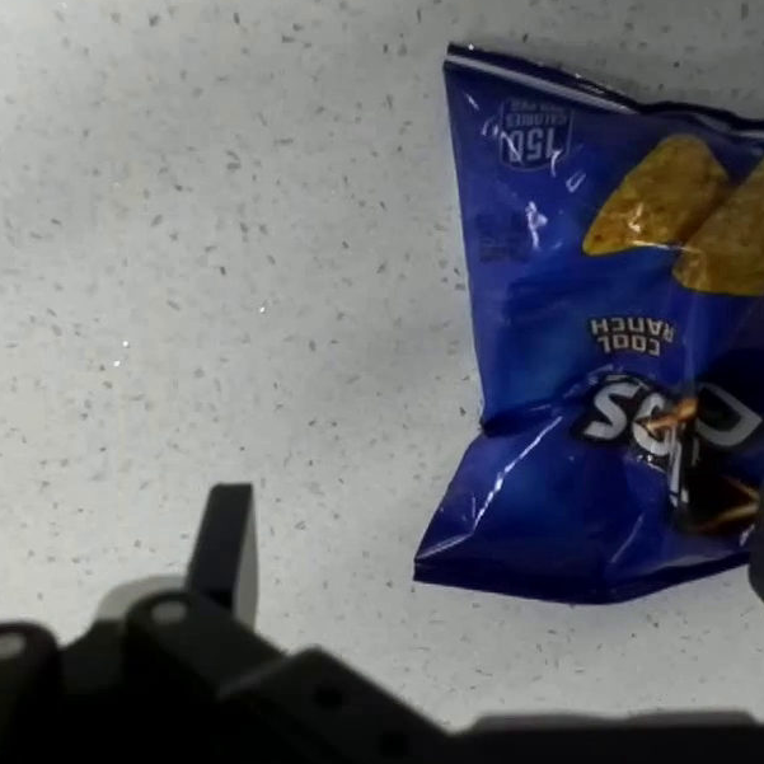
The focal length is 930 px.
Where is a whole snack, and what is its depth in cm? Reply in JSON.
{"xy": [685, 233], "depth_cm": 20.5}
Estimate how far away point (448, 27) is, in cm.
23.6
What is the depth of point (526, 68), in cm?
23.4
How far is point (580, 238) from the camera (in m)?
0.22
